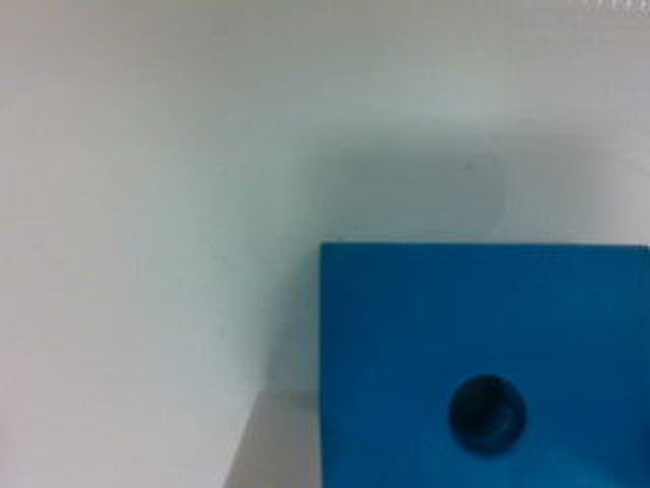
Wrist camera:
how much behind pixel (x=411, y=261) is pixel (x=15, y=37)
(Unit: cm) Round it.

Around 2 centimeters

Which object, pixel (x=409, y=452) or pixel (x=443, y=212), has more distance to the camera?

Pixel (x=443, y=212)

What's the distance from my viewpoint to pixel (x=187, y=308) in cm? Round it.

Around 15 centimeters

please estimate depth for pixel (x=155, y=434)
(Unit: cm) Round it.

Around 15 centimeters

What is the distance between the camera and pixel (x=31, y=287) in cm? Round it.

Around 15 centimeters

How far is pixel (x=411, y=261) away from pixel (x=15, y=37) in cm? Round it.

Around 11 centimeters

